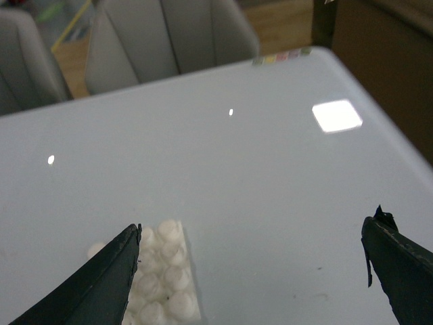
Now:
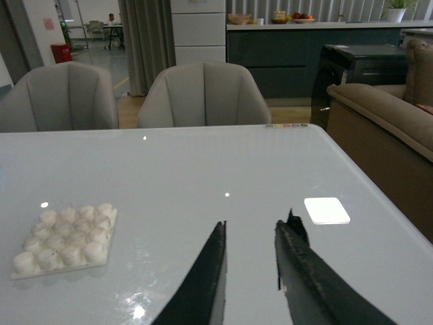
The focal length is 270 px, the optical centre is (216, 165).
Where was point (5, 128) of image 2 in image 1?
out of view
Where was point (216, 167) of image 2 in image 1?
[189, 150]
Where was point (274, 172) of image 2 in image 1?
[268, 148]
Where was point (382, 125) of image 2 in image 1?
[412, 20]
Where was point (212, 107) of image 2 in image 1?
[180, 43]
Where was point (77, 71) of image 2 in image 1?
out of view
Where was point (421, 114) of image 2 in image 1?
out of view
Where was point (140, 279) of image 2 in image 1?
out of view
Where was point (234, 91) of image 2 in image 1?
[204, 13]
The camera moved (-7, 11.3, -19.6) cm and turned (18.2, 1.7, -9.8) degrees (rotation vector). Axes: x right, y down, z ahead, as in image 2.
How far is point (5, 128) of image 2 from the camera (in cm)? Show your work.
Same point in image 1: out of view, so can't triangulate
Depth ≈ 99.8 cm
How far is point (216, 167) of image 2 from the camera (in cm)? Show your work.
Same point in image 1: (189, 150)
Lens distortion: small
With the camera's turn undone = (189, 150) rotated by (-18.2, -1.7, 9.8) degrees = (175, 232)
Shift in y = 232 - 167 = 65 px
Pixels from centre = 232 - 165 = 67 px
Depth = (focal length × move down - pixels from centre × move ahead) / shift = (270 × 11.3 - 67 × (-19.6)) / 65 = (3051 - (-1313.2)) / 65 = 4364.2 / 65 = 67.1 cm
